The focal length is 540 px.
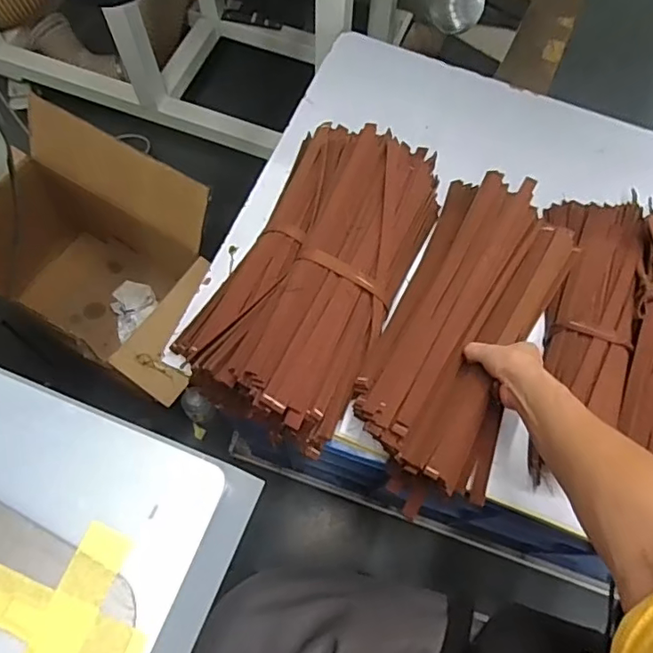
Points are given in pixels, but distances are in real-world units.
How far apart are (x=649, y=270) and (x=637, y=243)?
4.6 cm

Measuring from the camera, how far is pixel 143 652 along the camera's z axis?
260 mm

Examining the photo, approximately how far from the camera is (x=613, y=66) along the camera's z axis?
169.9cm

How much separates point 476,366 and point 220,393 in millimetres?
297

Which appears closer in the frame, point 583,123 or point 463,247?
point 463,247

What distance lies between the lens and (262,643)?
464mm

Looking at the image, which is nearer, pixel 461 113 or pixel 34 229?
pixel 461 113

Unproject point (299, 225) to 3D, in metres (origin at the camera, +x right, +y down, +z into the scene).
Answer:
(-0.033, -0.123, 0.661)

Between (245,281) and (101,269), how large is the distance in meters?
0.767

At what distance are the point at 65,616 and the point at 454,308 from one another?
0.483 metres

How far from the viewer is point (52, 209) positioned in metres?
1.219

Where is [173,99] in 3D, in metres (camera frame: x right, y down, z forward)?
(-0.376, -0.557, 1.328)

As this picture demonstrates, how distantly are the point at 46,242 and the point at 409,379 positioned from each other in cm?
100.9

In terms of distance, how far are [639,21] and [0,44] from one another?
175.7 centimetres

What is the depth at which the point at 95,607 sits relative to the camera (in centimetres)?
26.5

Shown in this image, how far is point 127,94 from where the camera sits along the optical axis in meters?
1.405

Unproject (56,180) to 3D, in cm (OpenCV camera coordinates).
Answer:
(-58.5, -31.7, 117.5)

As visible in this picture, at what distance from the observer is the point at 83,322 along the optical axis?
1240 millimetres

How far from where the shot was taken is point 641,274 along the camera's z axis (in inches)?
26.43

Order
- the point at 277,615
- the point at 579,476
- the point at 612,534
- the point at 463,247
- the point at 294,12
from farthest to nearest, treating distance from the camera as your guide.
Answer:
the point at 294,12 > the point at 463,247 > the point at 277,615 > the point at 579,476 > the point at 612,534

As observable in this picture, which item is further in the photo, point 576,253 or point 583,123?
point 583,123

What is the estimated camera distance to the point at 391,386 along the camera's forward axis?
0.588 m

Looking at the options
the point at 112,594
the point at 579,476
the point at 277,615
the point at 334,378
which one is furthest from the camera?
the point at 334,378
